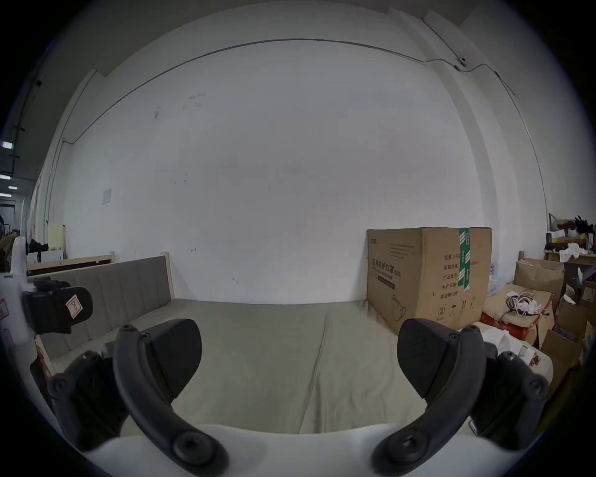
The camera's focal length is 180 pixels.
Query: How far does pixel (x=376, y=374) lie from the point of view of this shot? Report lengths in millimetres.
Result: It's about 435mm away.
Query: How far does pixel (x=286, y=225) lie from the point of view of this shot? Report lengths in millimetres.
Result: It's about 1152mm away.
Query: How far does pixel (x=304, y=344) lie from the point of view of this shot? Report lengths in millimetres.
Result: It's about 661mm away.
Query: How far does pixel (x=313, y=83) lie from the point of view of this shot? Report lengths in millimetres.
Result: It's about 1117mm away.
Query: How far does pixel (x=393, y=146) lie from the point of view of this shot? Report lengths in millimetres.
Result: It's about 1121mm away.
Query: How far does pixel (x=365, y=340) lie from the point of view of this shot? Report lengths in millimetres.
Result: It's about 649mm away.
